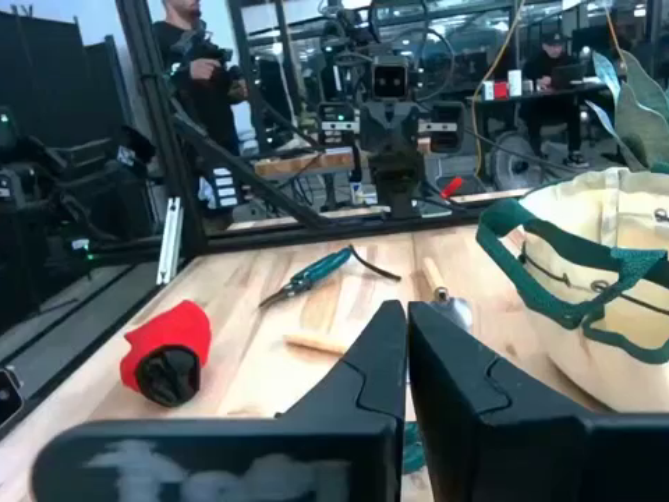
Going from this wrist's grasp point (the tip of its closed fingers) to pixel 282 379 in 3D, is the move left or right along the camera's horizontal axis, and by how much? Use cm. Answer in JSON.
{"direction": "left", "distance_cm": 6.6}

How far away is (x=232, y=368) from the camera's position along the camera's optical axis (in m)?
0.450

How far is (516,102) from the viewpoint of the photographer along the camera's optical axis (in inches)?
156.68

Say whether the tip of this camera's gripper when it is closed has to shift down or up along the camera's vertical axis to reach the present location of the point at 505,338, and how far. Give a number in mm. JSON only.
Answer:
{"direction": "down", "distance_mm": 64}

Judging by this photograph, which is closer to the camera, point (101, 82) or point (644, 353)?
point (644, 353)

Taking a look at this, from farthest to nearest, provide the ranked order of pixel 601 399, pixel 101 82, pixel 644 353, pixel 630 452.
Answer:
1. pixel 101 82
2. pixel 601 399
3. pixel 644 353
4. pixel 630 452

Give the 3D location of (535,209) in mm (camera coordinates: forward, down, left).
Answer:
(342, -32, -158)

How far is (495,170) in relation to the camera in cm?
352.6

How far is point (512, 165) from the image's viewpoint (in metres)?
3.495

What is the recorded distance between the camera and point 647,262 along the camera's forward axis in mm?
219

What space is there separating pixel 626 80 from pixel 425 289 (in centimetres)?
31.9

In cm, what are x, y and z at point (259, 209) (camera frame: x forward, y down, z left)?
(85.2, -7.6, 13.6)

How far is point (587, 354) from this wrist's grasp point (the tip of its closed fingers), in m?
0.225

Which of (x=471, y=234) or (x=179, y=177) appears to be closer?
(x=471, y=234)

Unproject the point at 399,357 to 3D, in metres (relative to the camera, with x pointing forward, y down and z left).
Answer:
(0.076, 0.018, -0.011)

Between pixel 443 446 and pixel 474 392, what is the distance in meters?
0.018

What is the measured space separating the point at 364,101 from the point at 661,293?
1.441ft

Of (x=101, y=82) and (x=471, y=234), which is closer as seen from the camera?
(x=471, y=234)

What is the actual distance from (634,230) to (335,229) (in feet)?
1.603

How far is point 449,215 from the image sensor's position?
734 mm

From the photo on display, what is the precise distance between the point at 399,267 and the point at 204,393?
303 millimetres

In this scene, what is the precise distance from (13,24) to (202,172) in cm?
276.7

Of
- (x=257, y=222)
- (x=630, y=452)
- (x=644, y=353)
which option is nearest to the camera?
(x=630, y=452)

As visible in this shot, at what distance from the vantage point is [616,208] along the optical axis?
346 millimetres

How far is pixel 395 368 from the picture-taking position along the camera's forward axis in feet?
0.234

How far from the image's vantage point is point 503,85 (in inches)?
156.07

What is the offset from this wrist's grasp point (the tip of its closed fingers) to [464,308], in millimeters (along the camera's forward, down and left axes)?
(360, 43, -119)
